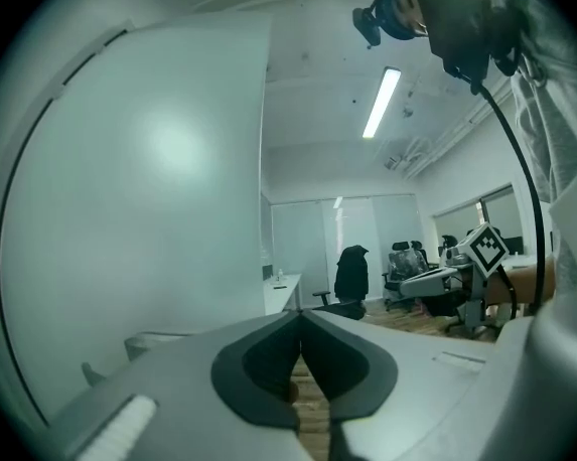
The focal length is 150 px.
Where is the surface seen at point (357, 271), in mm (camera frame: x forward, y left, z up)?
(1489, -745, -440)

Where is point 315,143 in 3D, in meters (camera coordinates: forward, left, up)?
(3.302, -0.625, 2.095)

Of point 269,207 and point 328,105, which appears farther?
point 269,207

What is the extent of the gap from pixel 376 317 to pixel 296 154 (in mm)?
3645

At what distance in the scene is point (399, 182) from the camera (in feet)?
9.56

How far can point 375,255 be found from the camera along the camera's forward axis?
9.149 ft

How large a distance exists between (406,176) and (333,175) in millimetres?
1778

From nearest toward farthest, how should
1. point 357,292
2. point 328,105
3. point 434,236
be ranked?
point 357,292, point 328,105, point 434,236

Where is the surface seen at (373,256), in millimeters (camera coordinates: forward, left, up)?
(2794, -1732, -525)

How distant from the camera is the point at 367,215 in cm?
295.5

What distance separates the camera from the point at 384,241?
2.80 metres

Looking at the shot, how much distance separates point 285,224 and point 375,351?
10.534 ft

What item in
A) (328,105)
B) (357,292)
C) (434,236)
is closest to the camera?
(357,292)

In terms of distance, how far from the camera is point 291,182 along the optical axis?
10.894ft

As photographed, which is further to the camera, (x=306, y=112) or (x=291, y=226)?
(x=291, y=226)

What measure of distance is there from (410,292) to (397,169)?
396.5cm

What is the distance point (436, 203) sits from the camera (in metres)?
2.45

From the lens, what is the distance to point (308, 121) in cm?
250.0

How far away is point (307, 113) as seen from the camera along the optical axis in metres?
2.30

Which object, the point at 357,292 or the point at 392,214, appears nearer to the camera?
the point at 357,292

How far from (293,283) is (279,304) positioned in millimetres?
891

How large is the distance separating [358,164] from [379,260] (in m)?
2.19

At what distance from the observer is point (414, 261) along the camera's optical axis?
202.2 cm
